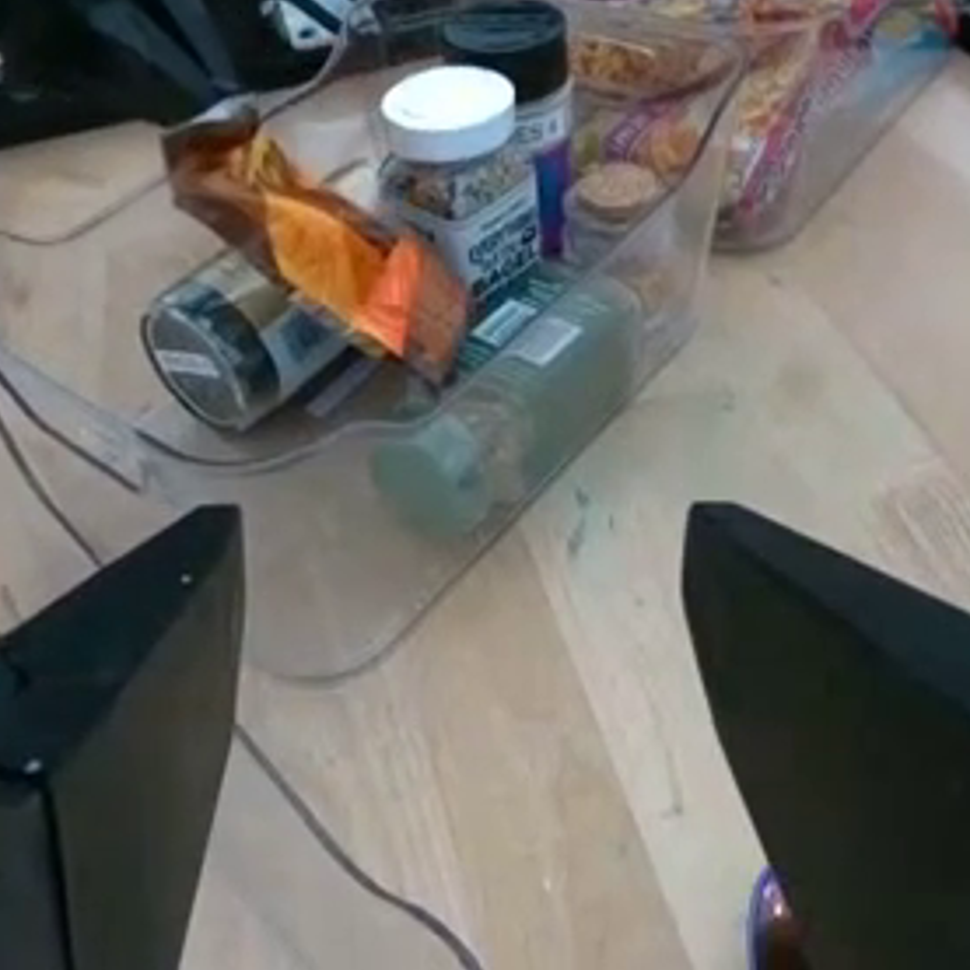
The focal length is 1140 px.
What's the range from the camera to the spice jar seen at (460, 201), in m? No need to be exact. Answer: 0.37
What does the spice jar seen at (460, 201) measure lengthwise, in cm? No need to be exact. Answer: 8
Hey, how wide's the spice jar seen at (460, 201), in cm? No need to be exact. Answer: 5
